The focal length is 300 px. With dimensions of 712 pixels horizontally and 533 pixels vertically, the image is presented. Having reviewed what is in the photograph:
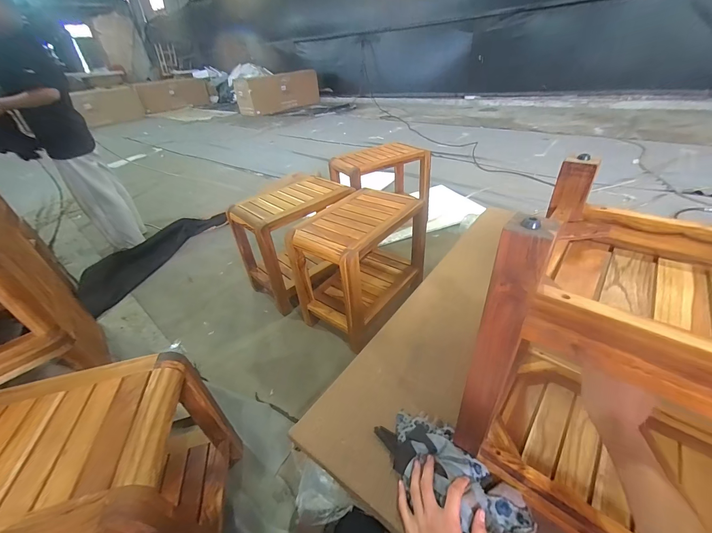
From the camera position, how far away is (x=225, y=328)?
1.39 meters

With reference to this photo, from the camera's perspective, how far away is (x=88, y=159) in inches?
67.62

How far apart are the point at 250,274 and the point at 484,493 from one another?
1.32 meters

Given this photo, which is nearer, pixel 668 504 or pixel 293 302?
pixel 668 504

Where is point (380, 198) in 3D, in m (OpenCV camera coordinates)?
(0.099, -0.274, 1.214)

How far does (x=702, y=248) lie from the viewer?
0.41 m

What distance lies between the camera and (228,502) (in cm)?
80.6

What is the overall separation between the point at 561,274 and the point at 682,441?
0.43m

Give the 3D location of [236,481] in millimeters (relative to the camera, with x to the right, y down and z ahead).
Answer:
(-333, 602, 839)

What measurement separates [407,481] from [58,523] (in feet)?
1.68

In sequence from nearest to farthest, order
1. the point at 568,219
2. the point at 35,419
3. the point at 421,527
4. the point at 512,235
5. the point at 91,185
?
1. the point at 512,235
2. the point at 421,527
3. the point at 568,219
4. the point at 35,419
5. the point at 91,185

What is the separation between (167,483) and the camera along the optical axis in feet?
2.54

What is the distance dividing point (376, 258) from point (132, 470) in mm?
1173

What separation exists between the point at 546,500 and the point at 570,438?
0.13m

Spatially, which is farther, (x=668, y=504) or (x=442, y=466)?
(x=442, y=466)

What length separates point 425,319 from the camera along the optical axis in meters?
0.80

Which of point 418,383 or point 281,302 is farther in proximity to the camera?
point 281,302

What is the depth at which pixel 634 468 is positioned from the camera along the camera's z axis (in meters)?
0.34

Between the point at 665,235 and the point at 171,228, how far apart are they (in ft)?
8.23

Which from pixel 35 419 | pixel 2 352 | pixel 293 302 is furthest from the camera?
pixel 293 302

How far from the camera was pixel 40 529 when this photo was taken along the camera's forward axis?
426 mm

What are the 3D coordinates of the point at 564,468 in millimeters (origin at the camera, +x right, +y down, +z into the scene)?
(350, 340, 503)

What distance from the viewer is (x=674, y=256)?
1.416ft
